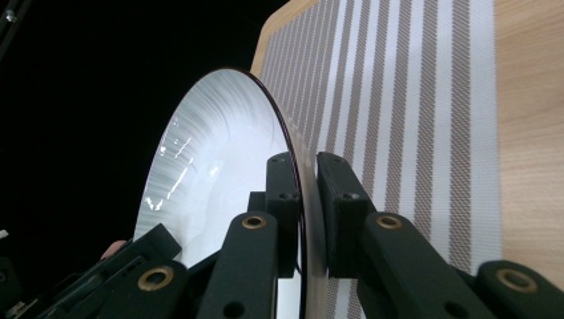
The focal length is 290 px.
Prompt: the depth at the plate near [214, 174]?
Response: 8.0 inches

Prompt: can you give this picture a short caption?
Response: gripper holding a white dish by its edge

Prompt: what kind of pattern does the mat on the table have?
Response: grey-brown and white stripes

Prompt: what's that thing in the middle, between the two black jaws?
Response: it's a shiny white plate or shallow bowl with a dark rim.

